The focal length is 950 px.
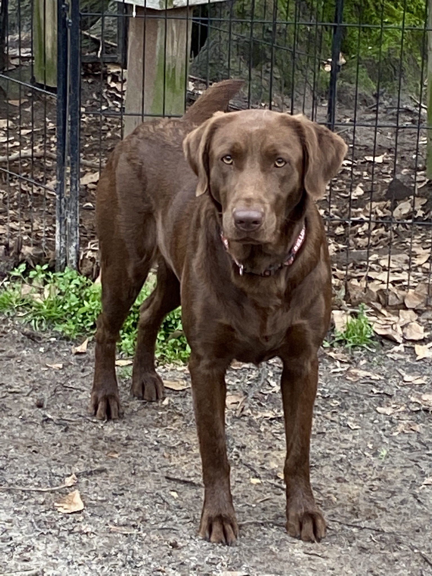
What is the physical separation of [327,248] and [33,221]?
133 inches

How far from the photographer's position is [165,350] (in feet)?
18.1

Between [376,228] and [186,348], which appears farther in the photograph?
[376,228]

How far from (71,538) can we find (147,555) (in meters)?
0.32

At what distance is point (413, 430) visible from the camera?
4.73 meters

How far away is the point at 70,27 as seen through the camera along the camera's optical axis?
235 inches

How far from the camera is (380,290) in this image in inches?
239

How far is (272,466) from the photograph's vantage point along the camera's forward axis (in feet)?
14.3

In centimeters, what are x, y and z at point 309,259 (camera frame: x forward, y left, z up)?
(370, -36, 11)

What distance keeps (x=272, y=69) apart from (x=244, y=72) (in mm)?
2913

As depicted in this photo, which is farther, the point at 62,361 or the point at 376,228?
the point at 376,228

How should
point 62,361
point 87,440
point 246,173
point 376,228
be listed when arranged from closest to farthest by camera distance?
point 246,173
point 87,440
point 62,361
point 376,228

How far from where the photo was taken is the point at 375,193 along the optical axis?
25.0ft

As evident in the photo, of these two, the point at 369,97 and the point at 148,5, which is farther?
the point at 369,97

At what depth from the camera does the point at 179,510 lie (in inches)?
155

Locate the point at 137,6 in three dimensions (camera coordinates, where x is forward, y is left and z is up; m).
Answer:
(5.97, 0.50, 1.77)

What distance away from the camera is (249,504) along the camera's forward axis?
400 centimetres

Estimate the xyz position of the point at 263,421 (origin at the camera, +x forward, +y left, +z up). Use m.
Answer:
(4.80, -0.24, -0.68)

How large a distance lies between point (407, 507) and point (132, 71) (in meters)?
3.54

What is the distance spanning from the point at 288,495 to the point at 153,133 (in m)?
1.89

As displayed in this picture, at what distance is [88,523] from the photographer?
380cm

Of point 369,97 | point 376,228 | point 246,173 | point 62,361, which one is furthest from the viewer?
point 369,97

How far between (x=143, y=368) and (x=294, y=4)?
4937mm
